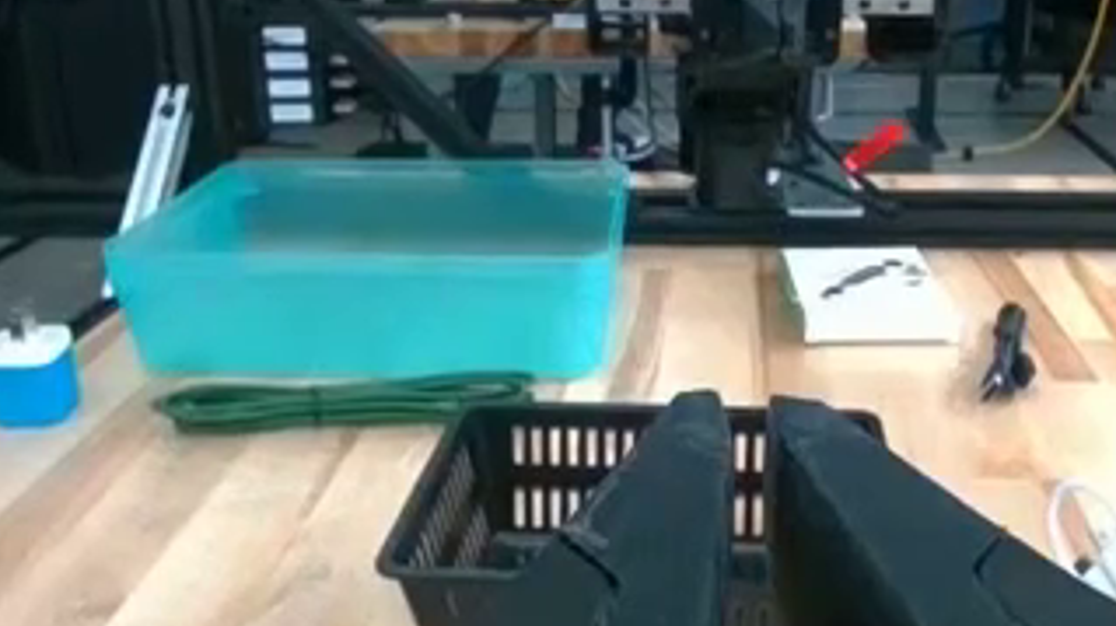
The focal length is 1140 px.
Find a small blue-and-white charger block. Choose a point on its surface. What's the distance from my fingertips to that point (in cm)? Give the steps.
Where the fingertips would meet: pixel (769, 450), depth ≈ 10.9 cm
Small blue-and-white charger block: pixel (29, 382), depth ≈ 51.6 cm
Forward = object depth − fingertip depth = 51.6 − 10.9 = 40.7 cm
Right of the fingertips ≈ -29.8 cm
Down from the fingertips ≈ 3.9 cm
Straight-line distance = √(forward² + right² + down²) = √(40.7² + (-29.8)² + 3.9²) = 50.6 cm
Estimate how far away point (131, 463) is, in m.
0.49
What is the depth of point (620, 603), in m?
0.07
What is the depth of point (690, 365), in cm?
58.7
